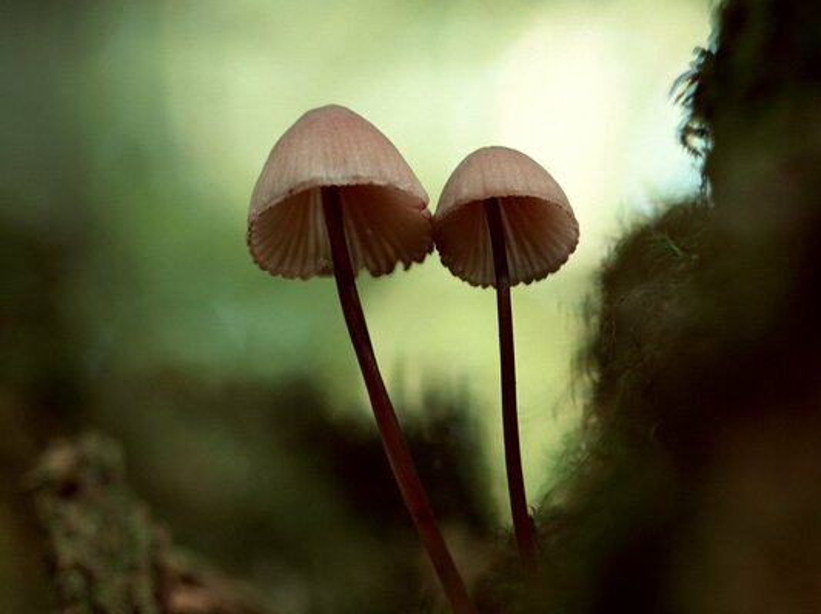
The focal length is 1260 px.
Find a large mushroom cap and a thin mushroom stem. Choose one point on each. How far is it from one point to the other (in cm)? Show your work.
Large mushroom cap: pixel (361, 194), depth ≈ 16.9 cm
Thin mushroom stem: pixel (510, 397), depth ≈ 14.8 cm
Gap across the image ≈ 3.2 cm
Depth gap = 16.9 − 14.8 = 2.1 cm
Distance = √(gap across the image² + depth gap²) = √(3.2² + 2.1²) = 3.8 cm
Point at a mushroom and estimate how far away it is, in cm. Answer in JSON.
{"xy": [504, 254], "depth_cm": 15.3}
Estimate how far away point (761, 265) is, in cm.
11.0
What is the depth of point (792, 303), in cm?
10.8
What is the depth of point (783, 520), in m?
0.106
